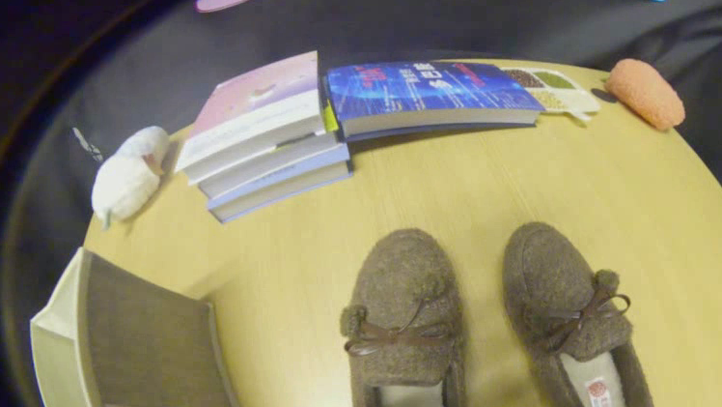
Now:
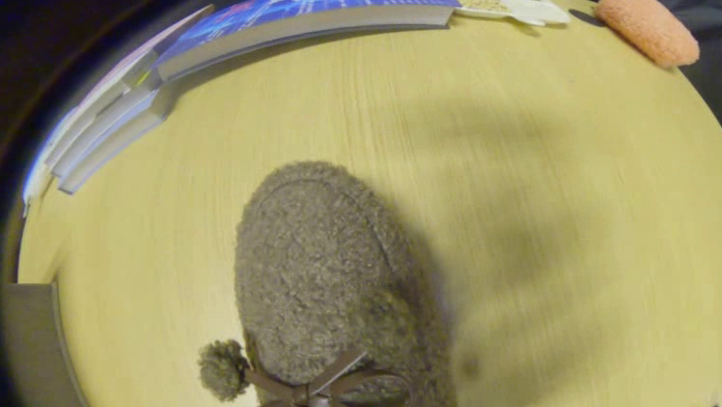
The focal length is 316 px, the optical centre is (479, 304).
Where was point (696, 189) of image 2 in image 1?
[701, 220]
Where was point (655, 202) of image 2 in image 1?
[680, 232]
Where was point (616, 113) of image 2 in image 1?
[646, 181]
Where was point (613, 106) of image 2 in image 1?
[644, 176]
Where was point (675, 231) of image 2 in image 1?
[694, 247]
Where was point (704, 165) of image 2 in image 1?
[703, 203]
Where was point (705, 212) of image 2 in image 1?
[709, 233]
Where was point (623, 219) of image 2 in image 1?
[665, 244]
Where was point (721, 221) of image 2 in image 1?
[721, 237]
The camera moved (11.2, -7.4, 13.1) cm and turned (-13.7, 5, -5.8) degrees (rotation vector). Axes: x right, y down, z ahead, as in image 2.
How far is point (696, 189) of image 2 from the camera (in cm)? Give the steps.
In image 1: (701, 220)
Lens distortion: too large to triangulate
Estimated depth ≈ 22.1 cm
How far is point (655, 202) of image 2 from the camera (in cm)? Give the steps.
In image 1: (680, 232)
Lens distortion: too large to triangulate
Estimated depth ≈ 20.4 cm
